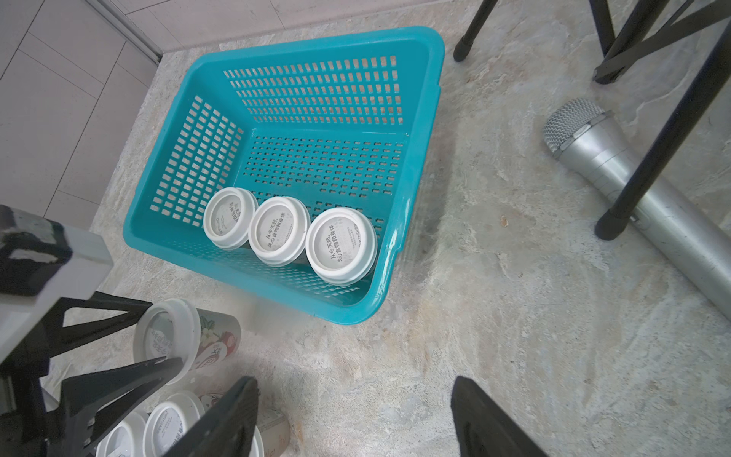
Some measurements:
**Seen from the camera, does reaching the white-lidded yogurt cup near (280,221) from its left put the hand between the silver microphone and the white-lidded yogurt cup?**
No.

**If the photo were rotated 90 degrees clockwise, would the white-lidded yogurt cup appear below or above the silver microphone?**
Above.

